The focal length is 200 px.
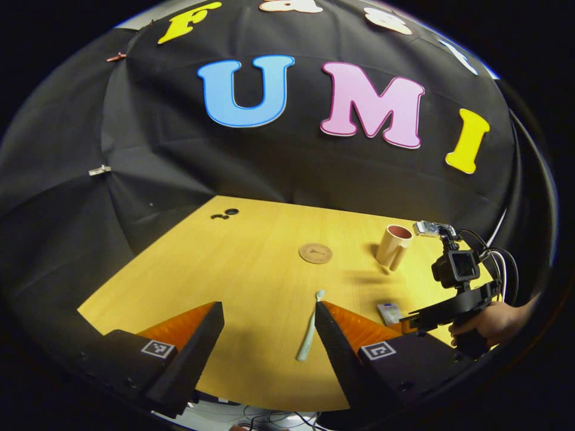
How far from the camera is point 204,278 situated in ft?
1.228

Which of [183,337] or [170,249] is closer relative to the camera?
[183,337]

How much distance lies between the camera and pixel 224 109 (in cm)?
51.7

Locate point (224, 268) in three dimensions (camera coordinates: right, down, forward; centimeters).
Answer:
(-14.4, 14.1, 41.3)

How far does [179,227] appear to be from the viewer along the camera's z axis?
0.559 m

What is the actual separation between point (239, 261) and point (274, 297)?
14.3 cm

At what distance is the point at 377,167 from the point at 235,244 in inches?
21.78

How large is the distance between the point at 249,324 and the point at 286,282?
5.41 inches

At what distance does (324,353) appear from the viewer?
0.757 ft

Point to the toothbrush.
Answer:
[311,330]

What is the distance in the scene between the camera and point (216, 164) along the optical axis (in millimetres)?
664

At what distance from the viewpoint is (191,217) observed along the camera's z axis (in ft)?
2.050

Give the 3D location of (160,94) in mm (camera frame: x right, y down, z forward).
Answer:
(-465, -531, 464)

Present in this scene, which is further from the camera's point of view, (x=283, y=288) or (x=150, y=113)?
(x=150, y=113)

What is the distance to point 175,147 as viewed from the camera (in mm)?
597

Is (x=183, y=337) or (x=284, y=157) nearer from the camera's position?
(x=183, y=337)

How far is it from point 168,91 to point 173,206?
54.4 centimetres

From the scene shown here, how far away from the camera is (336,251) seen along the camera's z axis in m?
0.517
